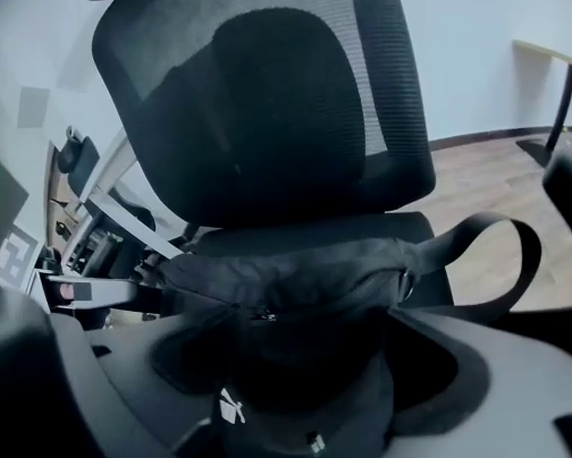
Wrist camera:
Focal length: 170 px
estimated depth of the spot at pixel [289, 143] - 20.2 cm
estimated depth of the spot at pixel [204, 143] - 22.4 cm
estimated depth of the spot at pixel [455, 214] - 53.0 cm
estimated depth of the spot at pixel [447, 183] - 61.3 cm
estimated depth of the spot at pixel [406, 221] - 21.3 cm
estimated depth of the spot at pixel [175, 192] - 30.5 cm
